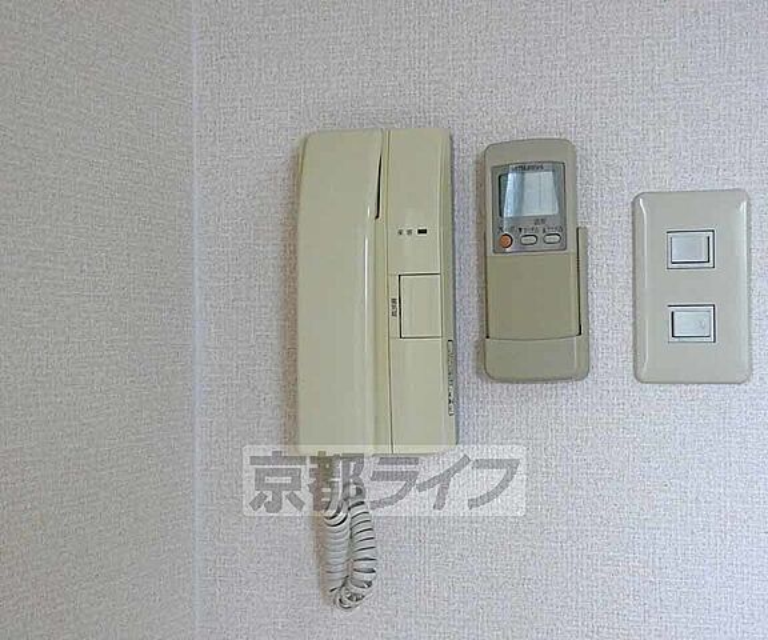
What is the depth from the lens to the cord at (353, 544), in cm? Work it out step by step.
Edges: (349, 480), (351, 609)
True size parallel to the image plane ≈ 8.3 cm
Apparent size = √((351 − 349)² + (609 − 480)²) = 129 px
Focal length ≈ 1410 px
Distance = focal length × true size / apparent size = 1410 × 8.3 / 129 = 90.7 cm
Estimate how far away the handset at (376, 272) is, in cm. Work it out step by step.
Edges: (380, 129), (380, 449)
True size parallel to the image plane ≈ 20.4 cm
Apparent size = 449 − 129 = 320 px
Distance = focal length × true size / apparent size = 1410 × 20.4 / 320 = 89.9 cm
